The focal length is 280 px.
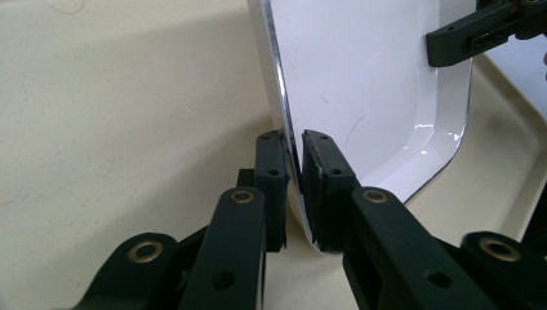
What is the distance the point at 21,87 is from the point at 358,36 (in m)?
0.15

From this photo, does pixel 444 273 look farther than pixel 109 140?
No

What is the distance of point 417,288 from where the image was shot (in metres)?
0.05

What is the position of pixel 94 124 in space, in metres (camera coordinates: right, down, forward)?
(-0.078, -0.013, 0.121)

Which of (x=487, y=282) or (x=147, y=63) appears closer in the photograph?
(x=487, y=282)

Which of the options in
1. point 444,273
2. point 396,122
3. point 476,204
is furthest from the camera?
point 476,204

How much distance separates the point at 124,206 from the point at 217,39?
4.24 inches

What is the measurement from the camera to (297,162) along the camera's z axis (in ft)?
0.33

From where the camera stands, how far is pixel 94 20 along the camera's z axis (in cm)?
14.1

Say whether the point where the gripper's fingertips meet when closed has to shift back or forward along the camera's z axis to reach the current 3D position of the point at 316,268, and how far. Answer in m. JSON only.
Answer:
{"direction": "forward", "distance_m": 0.021}

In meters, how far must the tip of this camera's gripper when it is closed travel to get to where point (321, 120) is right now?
0.03

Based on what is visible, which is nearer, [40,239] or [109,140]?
[40,239]

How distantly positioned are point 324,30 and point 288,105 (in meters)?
0.05

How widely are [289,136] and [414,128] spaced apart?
111 mm

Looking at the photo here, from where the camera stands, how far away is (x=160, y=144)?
0.421 ft

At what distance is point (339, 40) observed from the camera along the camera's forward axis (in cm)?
13.3

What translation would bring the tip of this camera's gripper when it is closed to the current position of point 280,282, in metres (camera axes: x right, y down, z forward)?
(-0.007, 0.054, 0.012)

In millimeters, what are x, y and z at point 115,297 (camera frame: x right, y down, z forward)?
(-27, 24, 48)

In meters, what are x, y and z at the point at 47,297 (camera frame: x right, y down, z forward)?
(-0.076, 0.047, 0.093)

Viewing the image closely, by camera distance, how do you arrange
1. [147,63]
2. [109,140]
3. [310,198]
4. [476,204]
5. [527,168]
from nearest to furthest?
[310,198] < [109,140] < [147,63] < [476,204] < [527,168]

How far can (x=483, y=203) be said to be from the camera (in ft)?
0.65

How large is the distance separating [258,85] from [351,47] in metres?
0.06

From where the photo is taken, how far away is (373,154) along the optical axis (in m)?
0.16

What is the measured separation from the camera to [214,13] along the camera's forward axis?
0.569ft

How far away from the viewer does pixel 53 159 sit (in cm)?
11.0

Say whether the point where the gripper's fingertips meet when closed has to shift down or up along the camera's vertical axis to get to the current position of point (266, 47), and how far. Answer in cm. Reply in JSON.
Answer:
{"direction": "up", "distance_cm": 3.9}
